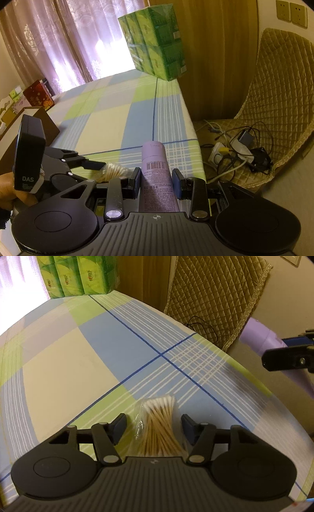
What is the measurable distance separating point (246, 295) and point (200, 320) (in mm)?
286

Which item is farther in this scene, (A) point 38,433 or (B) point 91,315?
(B) point 91,315

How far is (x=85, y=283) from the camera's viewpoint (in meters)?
0.310

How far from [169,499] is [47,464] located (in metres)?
0.054

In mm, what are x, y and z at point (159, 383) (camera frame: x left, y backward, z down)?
(-7, -196, 3)

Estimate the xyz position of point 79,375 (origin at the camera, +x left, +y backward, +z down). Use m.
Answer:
(0.111, -0.197, -0.008)

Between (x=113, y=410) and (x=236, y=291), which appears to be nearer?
(x=113, y=410)

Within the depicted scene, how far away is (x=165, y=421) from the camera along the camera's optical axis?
0.147 m

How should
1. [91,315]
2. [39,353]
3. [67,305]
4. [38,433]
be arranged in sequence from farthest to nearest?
[67,305]
[91,315]
[39,353]
[38,433]

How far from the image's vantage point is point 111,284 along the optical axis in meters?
0.330

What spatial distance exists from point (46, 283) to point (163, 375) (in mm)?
491

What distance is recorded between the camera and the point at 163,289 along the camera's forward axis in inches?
29.57

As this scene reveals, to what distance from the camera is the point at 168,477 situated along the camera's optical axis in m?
0.049

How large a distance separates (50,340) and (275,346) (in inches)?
14.12

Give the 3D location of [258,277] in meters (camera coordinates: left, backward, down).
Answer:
(-0.379, -0.324, -0.375)

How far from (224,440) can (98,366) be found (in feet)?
0.622

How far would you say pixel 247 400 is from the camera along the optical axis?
18.6cm

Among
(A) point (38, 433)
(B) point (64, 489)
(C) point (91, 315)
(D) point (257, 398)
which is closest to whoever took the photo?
(B) point (64, 489)

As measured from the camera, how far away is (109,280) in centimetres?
31.4

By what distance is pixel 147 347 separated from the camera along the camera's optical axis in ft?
0.760

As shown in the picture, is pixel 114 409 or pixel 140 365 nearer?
pixel 114 409

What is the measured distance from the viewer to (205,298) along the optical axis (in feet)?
1.875

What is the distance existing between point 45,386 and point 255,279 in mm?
681
